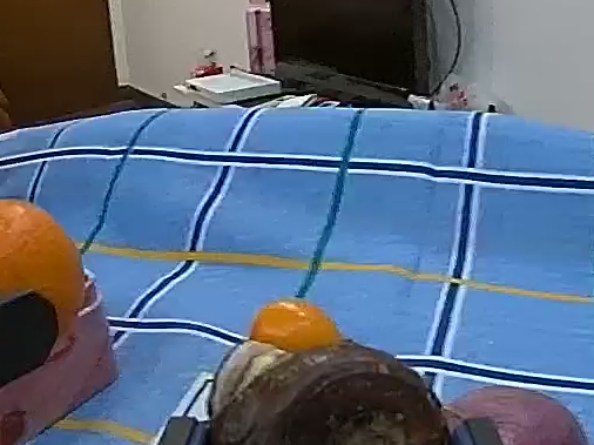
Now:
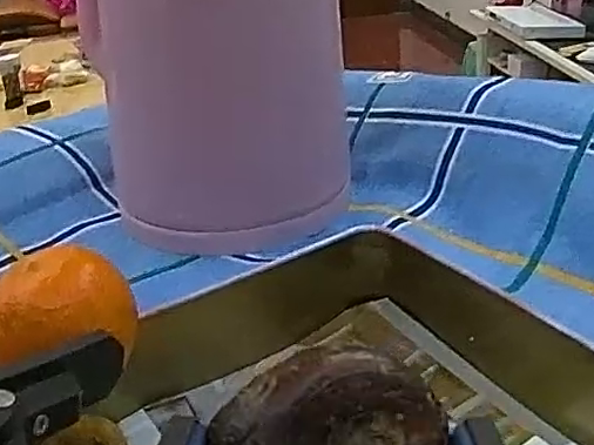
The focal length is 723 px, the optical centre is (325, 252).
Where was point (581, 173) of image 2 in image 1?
[127, 174]
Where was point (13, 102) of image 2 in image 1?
out of view
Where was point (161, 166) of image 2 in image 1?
out of view
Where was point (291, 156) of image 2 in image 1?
out of view
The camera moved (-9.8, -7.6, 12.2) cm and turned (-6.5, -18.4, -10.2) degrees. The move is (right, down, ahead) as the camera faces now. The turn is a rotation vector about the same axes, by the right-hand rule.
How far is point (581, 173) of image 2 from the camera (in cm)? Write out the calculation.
Same point in image 1: (127, 174)
Lens distortion: too large to triangulate
Depth ~ 36.3 cm
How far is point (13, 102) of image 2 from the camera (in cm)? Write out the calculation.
Same point in image 1: out of view, so can't triangulate
Depth ~ 169.0 cm
